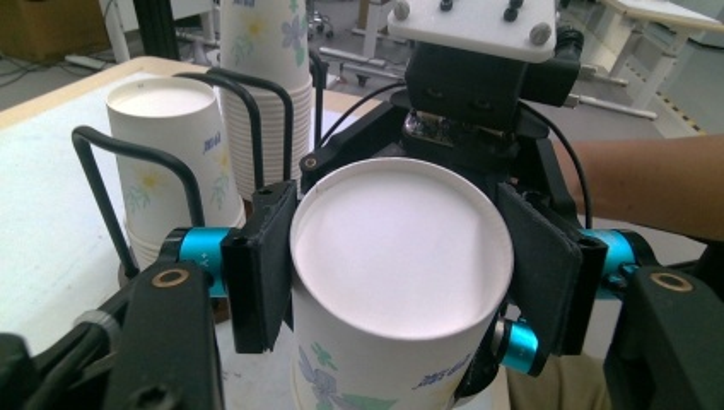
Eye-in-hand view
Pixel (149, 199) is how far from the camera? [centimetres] 19.9 centimetres
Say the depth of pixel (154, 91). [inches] 7.9 inches
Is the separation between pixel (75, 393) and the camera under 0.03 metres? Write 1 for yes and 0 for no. 0
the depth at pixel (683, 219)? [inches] 10.2 inches
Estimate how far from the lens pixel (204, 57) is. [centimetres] 216.7 centimetres
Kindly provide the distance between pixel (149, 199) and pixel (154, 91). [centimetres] 5.9 centimetres
